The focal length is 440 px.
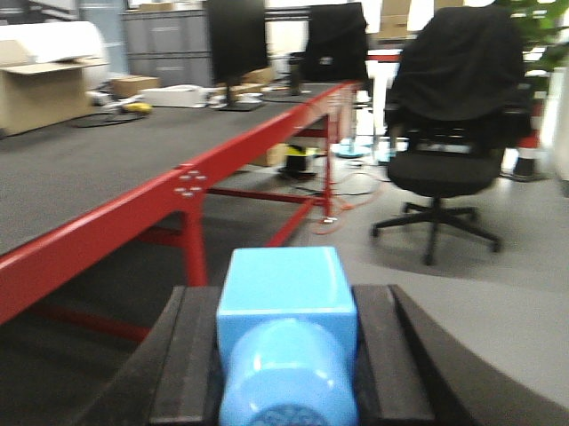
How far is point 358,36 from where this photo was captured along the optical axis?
244.7 centimetres

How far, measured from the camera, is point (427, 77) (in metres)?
2.201

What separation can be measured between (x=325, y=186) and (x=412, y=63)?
2.539ft

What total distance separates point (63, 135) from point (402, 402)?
182.3cm

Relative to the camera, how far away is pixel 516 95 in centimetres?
201.0

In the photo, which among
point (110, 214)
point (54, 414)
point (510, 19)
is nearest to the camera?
point (110, 214)

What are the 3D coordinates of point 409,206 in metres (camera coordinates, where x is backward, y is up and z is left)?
(-2.497, -0.045, -0.706)

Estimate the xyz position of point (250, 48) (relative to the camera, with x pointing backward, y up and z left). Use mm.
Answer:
(-2025, 688, 156)

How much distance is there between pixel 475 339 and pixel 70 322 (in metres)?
1.507

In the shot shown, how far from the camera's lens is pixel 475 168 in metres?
1.963

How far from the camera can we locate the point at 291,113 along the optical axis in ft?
5.816

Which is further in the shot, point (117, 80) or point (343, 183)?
point (343, 183)

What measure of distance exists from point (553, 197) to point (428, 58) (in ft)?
3.770

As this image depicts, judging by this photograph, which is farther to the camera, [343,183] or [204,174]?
[343,183]

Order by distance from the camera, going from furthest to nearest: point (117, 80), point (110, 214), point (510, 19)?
point (117, 80) > point (510, 19) > point (110, 214)

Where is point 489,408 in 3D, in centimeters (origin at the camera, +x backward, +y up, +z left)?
(-6.5, -3.1, -3.0)

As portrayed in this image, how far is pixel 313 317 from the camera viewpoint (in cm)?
9.2

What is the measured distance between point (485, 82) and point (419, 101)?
30.6 centimetres

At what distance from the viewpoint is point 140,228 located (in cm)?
90.5

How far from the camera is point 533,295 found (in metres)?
1.783

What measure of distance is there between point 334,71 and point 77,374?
200.6cm

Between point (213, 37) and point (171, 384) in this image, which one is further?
point (213, 37)

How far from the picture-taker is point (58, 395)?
1411 mm
